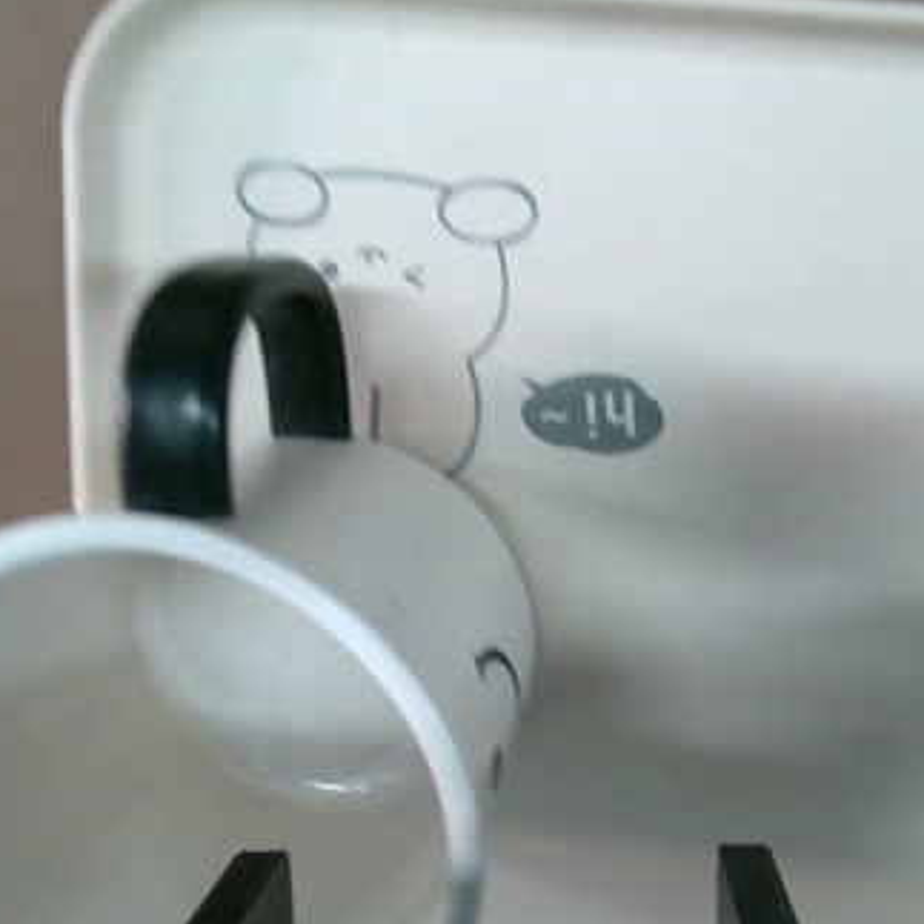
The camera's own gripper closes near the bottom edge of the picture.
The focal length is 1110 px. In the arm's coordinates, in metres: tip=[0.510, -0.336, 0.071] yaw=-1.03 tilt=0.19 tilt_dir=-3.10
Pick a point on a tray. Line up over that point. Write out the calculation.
Tray: pixel (848, 341)
Spot straight below the gripper: (557, 693)
Offset right in the image ≈ 0.057 m
Offset up in the image ≈ 0.073 m
Image right, in the arm's axes = (cos(yaw), sin(yaw)) = (cos(-1.03), sin(-1.03)) = (0.515, -0.857)
Image up, in the arm's axes = (-sin(yaw), cos(yaw)) = (0.857, 0.515)
Move = offset right * image right + offset up * image up = 0.057 * (0.515, -0.857) + 0.073 * (0.857, 0.515) = (0.092, -0.011) m
New position = tip + move = (0.510, -0.336) + (0.092, -0.011) = (0.602, -0.347) m
Length of the move = sqrt(0.092^2 + (-0.011)^2) = 0.093 m
Lined up before the move (within 0.02 m)? 0.093 >= 0.02, so no
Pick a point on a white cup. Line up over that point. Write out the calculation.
White cup: pixel (98, 705)
Spot straight below the gripper: (557, 693)
Offset right in the image ≈ -0.087 m
Offset up in the image ≈ 0.007 m
Image right, in the arm's axes = (cos(yaw), sin(yaw)) = (cos(-1.03), sin(-1.03)) = (0.515, -0.857)
Image up, in the arm's axes = (-sin(yaw), cos(yaw)) = (0.857, 0.515)
Move = offset right * image right + offset up * image up = -0.087 * (0.515, -0.857) + 0.007 * (0.857, 0.515) = (-0.039, 0.078) m
New position = tip + move = (0.510, -0.336) + (-0.039, 0.078) = (0.471, -0.258) m
Length of the move = sqrt((-0.039)^2 + 0.078^2) = 0.087 m
Lined up before the move (within 0.02 m)? 0.087 >= 0.02, so no
